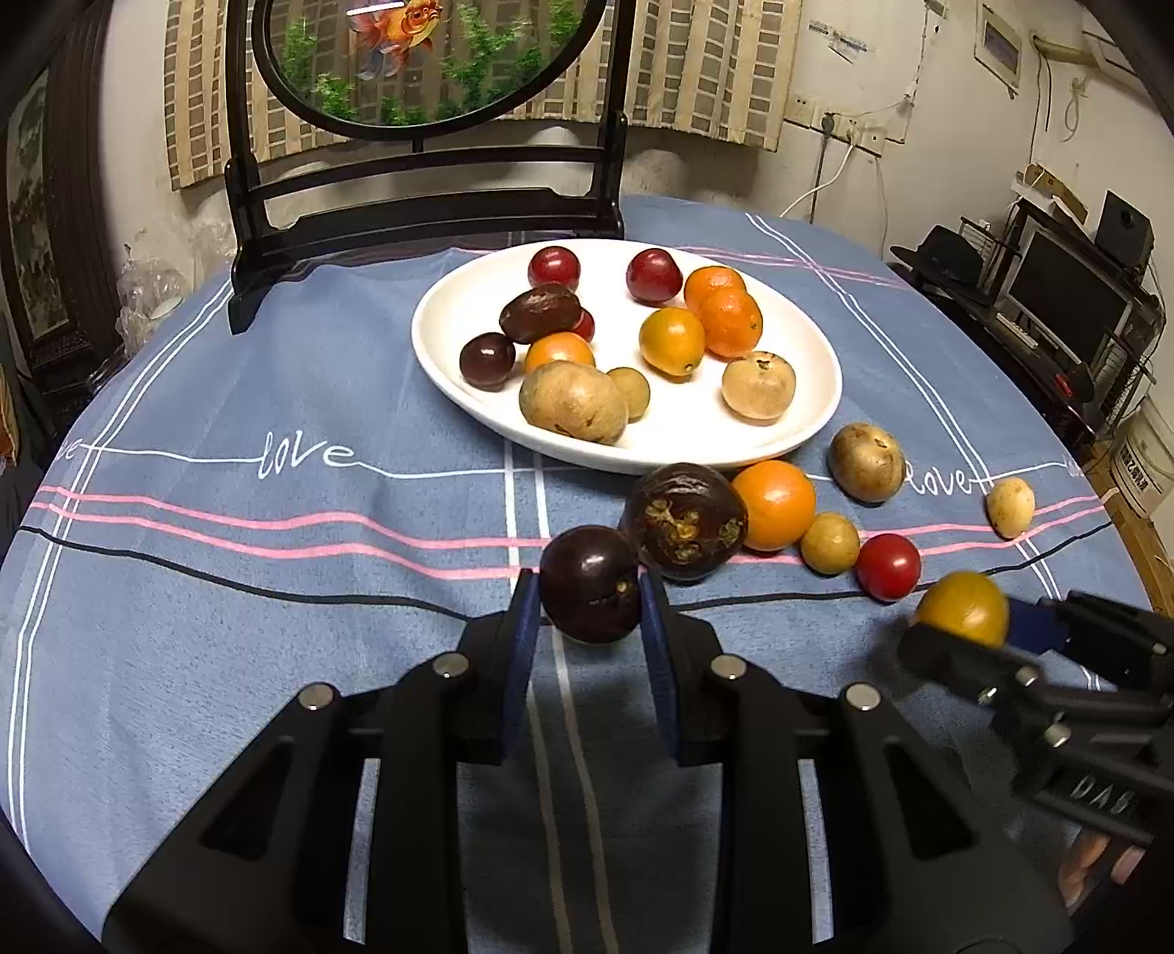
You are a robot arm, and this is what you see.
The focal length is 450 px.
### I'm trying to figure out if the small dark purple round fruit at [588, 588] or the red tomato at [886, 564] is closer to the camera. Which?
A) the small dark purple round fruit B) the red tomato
A

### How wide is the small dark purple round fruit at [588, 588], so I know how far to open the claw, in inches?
1.0 in

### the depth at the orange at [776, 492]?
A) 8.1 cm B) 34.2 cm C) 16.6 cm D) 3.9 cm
C

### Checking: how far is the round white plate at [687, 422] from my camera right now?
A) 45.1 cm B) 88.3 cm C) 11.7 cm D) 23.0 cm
D

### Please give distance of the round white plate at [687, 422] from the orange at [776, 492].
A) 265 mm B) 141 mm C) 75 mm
C

